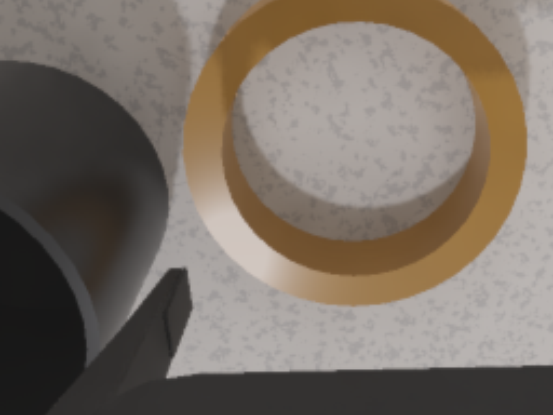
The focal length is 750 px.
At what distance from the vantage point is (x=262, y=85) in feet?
0.747

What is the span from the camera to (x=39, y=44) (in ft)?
0.747

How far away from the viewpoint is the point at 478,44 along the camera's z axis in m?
0.194

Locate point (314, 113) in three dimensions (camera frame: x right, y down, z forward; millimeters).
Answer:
(12, -29, 230)

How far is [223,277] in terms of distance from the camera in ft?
0.838

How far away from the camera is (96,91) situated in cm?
22.8

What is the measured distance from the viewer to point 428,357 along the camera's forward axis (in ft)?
0.865

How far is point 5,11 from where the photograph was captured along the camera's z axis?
0.737 ft

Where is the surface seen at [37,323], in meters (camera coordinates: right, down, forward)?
(-0.075, 0.037, 0.252)

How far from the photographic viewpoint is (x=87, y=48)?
0.745ft

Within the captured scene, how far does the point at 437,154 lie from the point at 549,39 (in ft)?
0.160

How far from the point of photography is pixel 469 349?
261 mm

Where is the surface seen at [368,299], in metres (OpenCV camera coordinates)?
(0.028, 0.028, 0.228)
